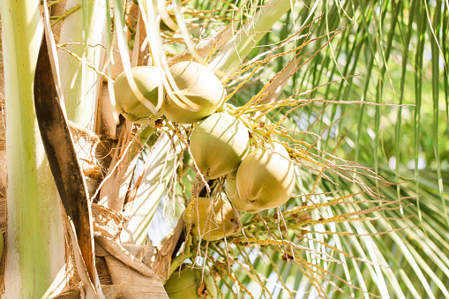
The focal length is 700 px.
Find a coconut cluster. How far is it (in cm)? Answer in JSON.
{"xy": [211, 145], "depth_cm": 227.3}
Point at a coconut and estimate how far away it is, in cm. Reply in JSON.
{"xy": [265, 176], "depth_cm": 226.3}
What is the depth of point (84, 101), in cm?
262.7
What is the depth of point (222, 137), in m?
2.27
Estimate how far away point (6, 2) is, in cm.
234.9
